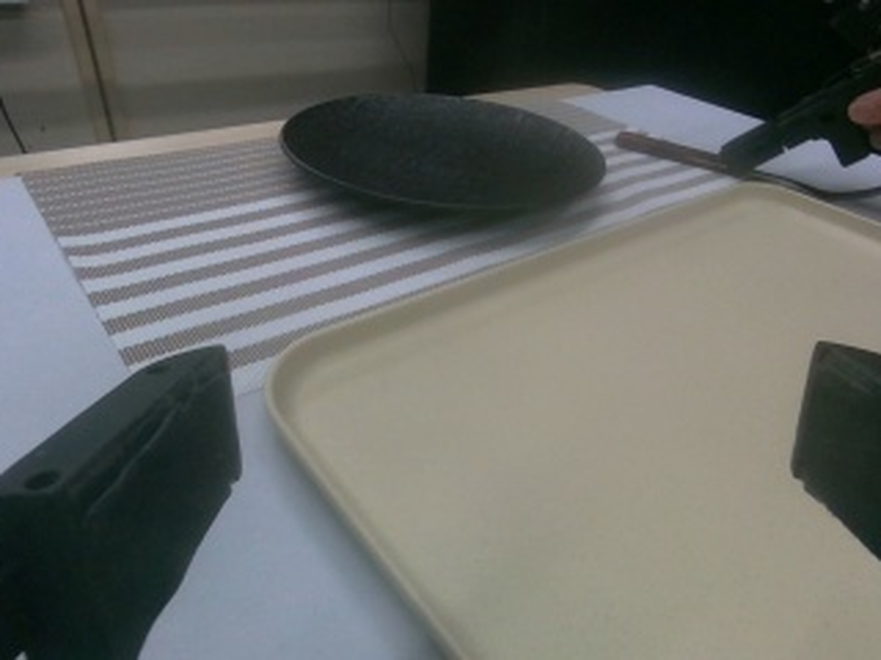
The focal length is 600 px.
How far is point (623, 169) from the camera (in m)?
0.45
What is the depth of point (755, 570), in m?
0.17
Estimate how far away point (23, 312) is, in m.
0.24
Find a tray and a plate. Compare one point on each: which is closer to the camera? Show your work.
Tray: pixel (538, 419), depth: about 21.8 cm
Plate: pixel (419, 149), depth: about 41.5 cm
Compare the depths: 21.8 < 41.5
Answer: tray
